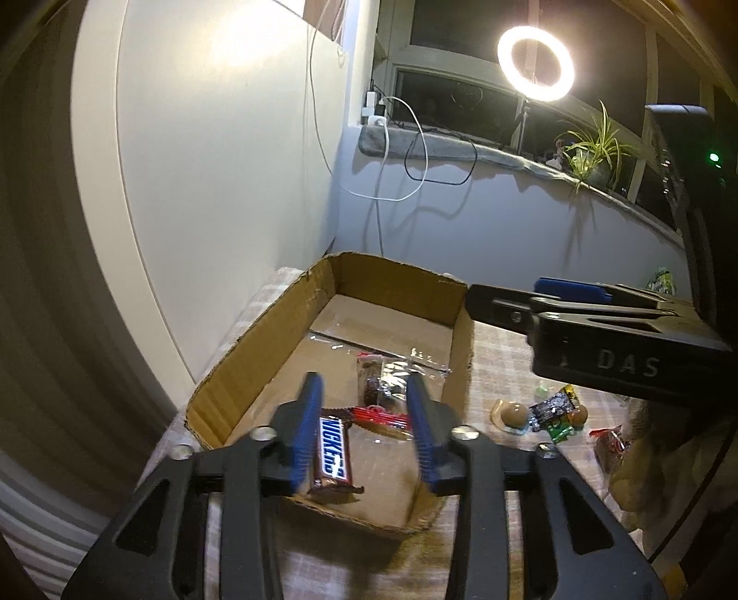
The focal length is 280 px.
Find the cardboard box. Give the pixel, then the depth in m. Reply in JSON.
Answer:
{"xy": [258, 342], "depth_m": 0.227}

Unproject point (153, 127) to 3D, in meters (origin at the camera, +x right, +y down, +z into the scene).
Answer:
(-0.150, -0.128, 0.130)

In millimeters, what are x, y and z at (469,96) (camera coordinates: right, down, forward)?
(526, -1047, 1058)

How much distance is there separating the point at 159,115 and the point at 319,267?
0.231 metres

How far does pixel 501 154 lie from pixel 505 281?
0.384 metres

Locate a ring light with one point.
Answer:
[535, 63]

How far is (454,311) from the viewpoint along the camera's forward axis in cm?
32.1

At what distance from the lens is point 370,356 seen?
0.916ft

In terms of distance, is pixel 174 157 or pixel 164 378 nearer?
pixel 174 157

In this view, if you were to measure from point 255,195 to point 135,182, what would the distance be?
19.3cm

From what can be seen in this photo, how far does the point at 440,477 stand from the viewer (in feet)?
0.206

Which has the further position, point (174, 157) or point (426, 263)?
point (426, 263)

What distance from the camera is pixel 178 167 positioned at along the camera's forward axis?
174 millimetres

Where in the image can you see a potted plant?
(593, 153)

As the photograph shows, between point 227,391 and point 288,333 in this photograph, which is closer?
point 227,391

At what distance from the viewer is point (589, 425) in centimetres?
22.5

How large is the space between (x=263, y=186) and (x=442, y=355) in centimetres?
30.1

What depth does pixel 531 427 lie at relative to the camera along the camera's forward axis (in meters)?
0.229

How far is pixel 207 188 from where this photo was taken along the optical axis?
22.1cm

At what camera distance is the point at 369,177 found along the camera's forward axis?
0.691m
